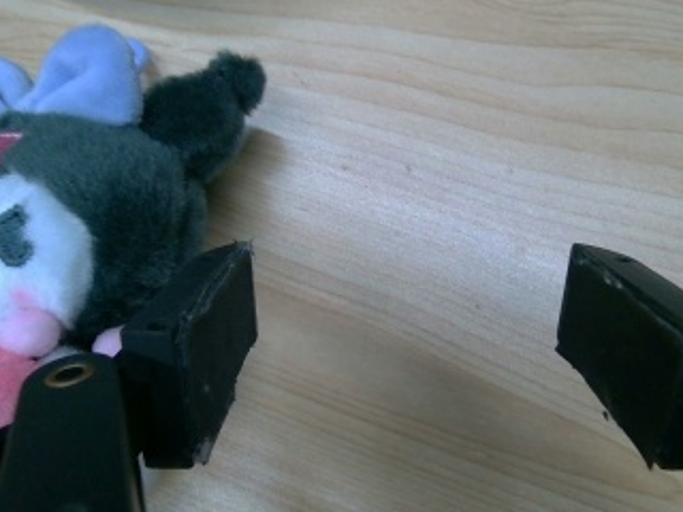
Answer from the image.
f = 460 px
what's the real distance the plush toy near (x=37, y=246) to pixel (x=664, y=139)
Estimated: 180 mm.

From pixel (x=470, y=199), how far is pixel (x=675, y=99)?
84 mm

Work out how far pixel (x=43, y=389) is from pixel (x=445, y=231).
109 mm

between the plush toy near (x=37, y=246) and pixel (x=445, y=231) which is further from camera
The farther one is pixel (x=445, y=231).

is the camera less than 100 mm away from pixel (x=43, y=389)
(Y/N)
Y

